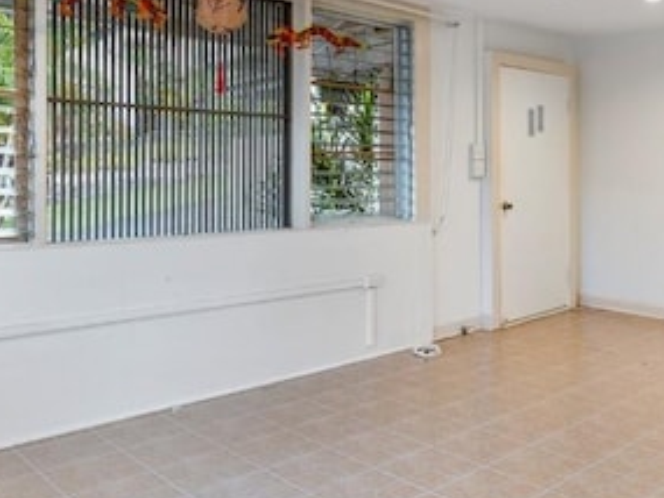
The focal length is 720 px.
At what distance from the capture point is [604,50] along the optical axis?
5906mm

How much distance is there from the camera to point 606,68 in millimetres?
5909

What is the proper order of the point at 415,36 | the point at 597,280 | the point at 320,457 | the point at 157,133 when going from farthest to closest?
the point at 597,280
the point at 415,36
the point at 157,133
the point at 320,457

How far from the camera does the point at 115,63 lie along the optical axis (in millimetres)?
3857

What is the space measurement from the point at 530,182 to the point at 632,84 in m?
1.24

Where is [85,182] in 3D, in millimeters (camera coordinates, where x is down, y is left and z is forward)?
(-349, 1202, 3848)

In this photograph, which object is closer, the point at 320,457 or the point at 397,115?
the point at 320,457

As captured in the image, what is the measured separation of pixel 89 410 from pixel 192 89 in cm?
173

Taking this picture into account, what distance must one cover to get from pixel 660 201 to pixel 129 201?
4101 mm

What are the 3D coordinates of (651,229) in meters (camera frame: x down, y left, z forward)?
(-0.16, -2.67, 5.74)

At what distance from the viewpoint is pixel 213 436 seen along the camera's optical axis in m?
3.68

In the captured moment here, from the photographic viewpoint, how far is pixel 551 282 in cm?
608

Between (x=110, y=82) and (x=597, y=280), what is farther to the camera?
(x=597, y=280)

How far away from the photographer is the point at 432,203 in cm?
521

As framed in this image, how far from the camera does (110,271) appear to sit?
383 cm

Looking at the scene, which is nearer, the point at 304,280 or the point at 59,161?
the point at 59,161

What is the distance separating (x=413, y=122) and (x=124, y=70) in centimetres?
201

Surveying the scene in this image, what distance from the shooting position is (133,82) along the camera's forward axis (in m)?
3.93

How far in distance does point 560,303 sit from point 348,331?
2.33m

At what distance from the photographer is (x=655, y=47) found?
5543 millimetres

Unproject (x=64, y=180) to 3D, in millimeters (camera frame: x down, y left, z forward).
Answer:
(-353, 1275, 3774)

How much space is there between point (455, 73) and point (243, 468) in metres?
3.25

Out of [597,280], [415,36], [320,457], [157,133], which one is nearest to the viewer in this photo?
[320,457]
